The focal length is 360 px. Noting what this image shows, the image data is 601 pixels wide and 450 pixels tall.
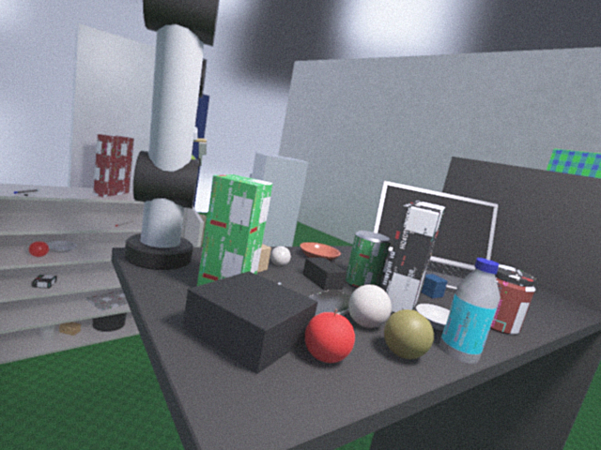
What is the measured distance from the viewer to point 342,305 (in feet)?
2.019

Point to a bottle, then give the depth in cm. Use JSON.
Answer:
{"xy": [471, 313], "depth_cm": 50.8}

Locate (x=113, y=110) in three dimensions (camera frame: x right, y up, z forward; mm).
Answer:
(-990, 608, 1882)

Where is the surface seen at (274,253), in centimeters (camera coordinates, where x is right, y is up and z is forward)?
(-5.5, -6.0, 75.2)

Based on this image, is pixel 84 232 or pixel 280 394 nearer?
pixel 280 394

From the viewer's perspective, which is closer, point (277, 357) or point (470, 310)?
point (277, 357)

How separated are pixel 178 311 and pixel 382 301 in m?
0.300

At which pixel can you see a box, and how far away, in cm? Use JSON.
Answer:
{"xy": [234, 227], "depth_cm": 54.3}

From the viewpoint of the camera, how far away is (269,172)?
7.849 feet

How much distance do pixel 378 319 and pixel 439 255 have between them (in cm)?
58.4

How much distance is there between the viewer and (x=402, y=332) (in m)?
0.475

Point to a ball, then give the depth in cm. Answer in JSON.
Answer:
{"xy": [370, 306], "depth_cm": 53.8}

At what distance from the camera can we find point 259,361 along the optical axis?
39.9 cm

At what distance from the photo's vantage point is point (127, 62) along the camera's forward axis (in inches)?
73.10

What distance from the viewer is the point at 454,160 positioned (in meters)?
1.228

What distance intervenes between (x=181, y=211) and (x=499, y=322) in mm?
612

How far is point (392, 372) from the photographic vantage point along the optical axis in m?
0.460

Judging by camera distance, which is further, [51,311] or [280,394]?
[51,311]

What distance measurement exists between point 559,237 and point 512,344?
1.725ft

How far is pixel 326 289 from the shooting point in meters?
0.686
